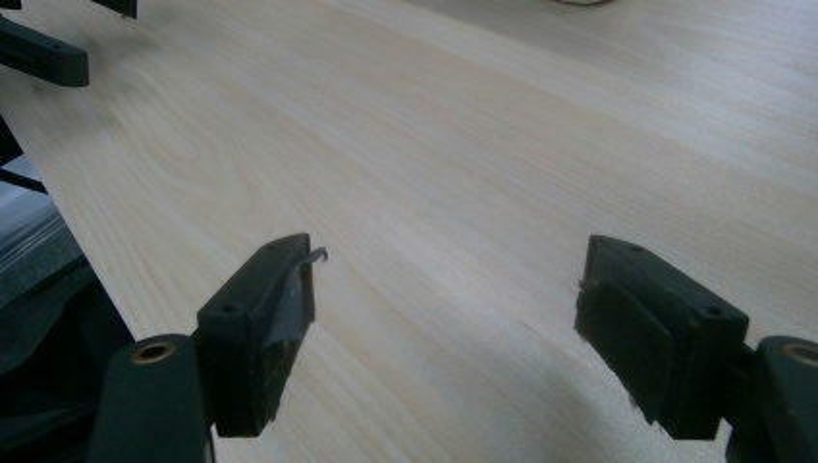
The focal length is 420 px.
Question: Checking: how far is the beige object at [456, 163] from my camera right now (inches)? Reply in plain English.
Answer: Somewhere near 6.9 inches.

